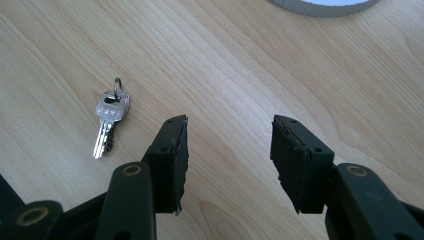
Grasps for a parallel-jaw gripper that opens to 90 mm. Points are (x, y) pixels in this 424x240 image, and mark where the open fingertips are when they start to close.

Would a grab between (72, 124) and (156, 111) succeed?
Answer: Yes

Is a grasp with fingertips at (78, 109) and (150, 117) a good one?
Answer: Yes

